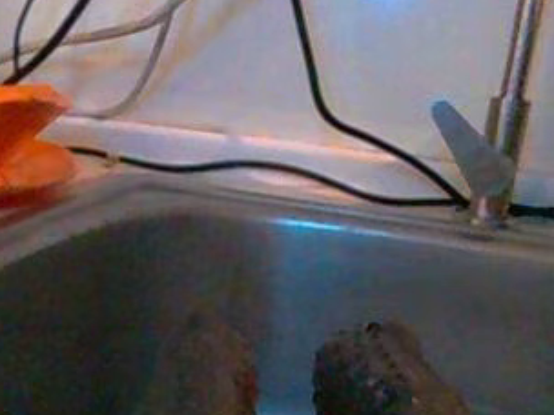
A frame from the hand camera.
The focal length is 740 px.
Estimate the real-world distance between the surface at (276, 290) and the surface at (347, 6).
21.8 centimetres
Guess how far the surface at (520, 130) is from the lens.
50.2 centimetres
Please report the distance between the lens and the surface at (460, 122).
47.6 centimetres
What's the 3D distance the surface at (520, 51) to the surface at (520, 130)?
5.0 centimetres
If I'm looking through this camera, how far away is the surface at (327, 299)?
49.5 centimetres
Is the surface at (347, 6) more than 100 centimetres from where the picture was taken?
Nope
